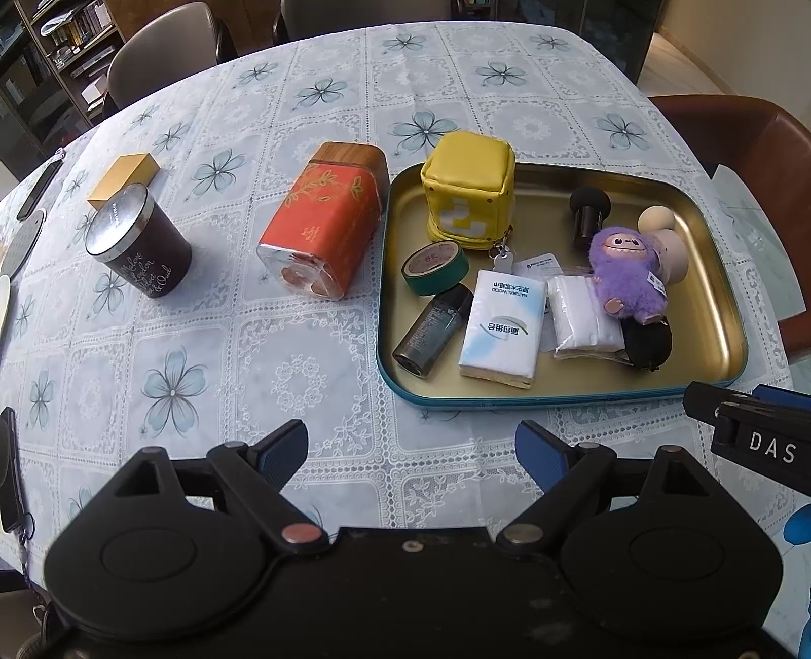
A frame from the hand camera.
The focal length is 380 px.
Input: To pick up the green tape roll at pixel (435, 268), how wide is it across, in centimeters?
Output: approximately 5 cm
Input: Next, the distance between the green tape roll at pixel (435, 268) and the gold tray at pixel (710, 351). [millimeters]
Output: approximately 253 mm
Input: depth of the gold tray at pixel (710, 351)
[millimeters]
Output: approximately 258 mm
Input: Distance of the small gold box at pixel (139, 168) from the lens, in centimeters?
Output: approximately 37 cm
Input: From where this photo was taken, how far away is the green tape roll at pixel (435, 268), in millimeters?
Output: approximately 262 mm
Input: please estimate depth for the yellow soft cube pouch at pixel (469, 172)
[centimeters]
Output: approximately 25 cm
